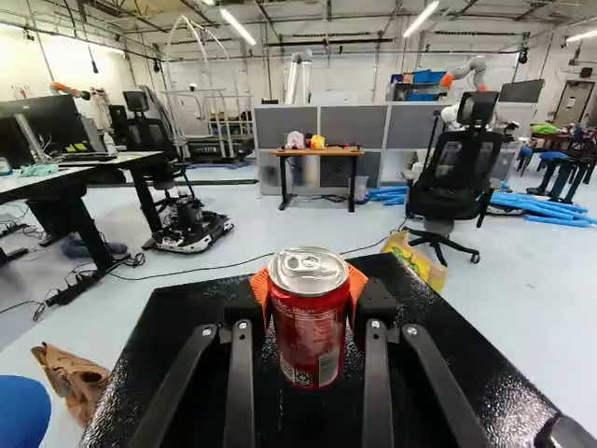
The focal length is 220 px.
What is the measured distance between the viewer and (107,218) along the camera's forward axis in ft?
8.79

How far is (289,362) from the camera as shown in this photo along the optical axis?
17.2cm

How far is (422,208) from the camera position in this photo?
68.33 inches

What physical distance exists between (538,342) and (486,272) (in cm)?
61.9

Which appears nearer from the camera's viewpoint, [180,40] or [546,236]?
[546,236]

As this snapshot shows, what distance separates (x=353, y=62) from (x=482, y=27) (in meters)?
3.42

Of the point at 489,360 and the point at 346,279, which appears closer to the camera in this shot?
the point at 346,279

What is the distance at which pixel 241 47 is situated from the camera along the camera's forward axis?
20.069 feet

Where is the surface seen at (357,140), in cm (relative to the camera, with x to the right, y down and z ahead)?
(63.5, -118.9, 283.6)

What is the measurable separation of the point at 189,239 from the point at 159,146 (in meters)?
1.06

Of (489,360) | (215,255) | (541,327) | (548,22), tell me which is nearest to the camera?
(489,360)

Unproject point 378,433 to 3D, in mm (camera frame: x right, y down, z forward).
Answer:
(25, 71, 78)

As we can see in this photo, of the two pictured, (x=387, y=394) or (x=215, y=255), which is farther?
(x=215, y=255)

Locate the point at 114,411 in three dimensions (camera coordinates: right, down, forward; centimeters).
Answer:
(-20.1, 18.4, 22.3)

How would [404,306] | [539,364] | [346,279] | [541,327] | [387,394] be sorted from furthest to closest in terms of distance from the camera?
[541,327] > [539,364] > [404,306] > [346,279] > [387,394]

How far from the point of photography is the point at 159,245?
6.255 ft

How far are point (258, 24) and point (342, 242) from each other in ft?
22.97

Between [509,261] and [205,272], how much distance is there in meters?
2.44

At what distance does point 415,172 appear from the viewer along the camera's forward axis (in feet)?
6.39

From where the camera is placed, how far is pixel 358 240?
2150 mm

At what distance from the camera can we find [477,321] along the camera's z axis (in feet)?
4.19

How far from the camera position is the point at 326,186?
3095mm

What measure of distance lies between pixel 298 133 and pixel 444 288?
2126mm
